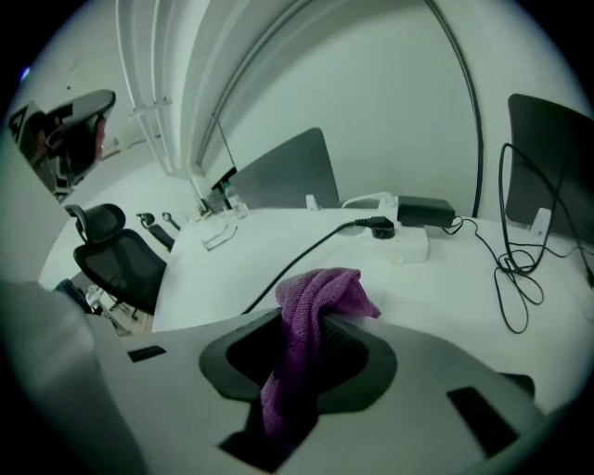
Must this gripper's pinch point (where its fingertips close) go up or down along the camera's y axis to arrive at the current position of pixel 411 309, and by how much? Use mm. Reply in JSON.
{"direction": "down", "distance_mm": 27}

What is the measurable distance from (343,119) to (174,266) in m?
0.950

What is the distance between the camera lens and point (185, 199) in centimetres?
258.2

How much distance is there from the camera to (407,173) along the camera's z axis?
43.0 cm

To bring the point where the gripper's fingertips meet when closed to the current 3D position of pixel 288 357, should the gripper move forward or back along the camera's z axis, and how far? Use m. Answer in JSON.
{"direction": "back", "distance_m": 0.027}

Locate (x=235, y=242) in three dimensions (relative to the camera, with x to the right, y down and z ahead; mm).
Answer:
(-225, 18, 466)

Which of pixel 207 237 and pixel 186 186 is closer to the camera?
pixel 207 237

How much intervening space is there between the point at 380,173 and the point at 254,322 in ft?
2.119

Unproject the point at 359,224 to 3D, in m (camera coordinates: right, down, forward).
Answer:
(0.099, -0.021, 0.221)

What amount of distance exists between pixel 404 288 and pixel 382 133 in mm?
555

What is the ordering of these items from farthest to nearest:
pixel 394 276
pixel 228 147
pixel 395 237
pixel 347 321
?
pixel 228 147, pixel 395 237, pixel 394 276, pixel 347 321

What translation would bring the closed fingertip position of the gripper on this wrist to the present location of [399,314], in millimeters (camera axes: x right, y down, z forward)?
(116, 32, 16)

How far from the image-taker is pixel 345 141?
1.719 ft

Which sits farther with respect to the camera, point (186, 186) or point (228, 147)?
point (186, 186)

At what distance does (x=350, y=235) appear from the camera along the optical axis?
0.954 feet

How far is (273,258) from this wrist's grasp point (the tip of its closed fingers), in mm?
207

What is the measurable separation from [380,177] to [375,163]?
0.205 feet

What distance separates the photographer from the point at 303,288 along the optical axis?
0.099m

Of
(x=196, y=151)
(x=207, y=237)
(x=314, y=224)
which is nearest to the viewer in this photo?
(x=314, y=224)

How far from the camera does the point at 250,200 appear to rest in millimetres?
815

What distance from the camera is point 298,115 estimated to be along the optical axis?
0.581 meters

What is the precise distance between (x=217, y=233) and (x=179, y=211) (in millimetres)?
2903

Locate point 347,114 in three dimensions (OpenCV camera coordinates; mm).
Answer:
(194, -500, 446)

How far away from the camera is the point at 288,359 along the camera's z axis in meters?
0.079

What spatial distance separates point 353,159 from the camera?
551 mm

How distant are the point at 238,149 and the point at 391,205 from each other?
1331 millimetres

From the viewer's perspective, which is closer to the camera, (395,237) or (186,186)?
(395,237)
